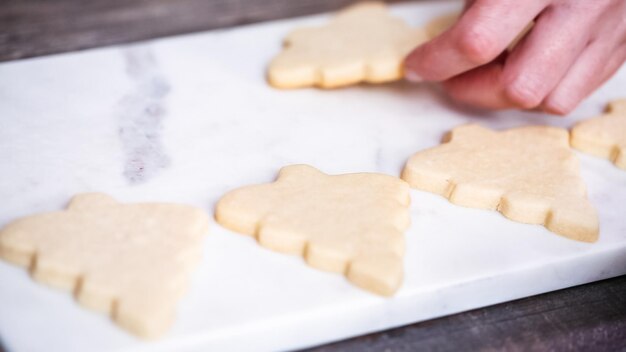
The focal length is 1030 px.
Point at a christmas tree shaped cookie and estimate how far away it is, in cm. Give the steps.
Pixel: (327, 221)
Opposite edges: (223, 197), (403, 239)
Apparent size = √((403 − 223)² + (239 − 197)²) = 185 px
Physical size ≈ 7.0 cm
Depth = focal length × physical size ÷ apparent size = 1030 × 7.0 ÷ 185 = 39.0 cm
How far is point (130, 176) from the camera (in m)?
0.417
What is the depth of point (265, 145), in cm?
43.9
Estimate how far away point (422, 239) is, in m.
0.394
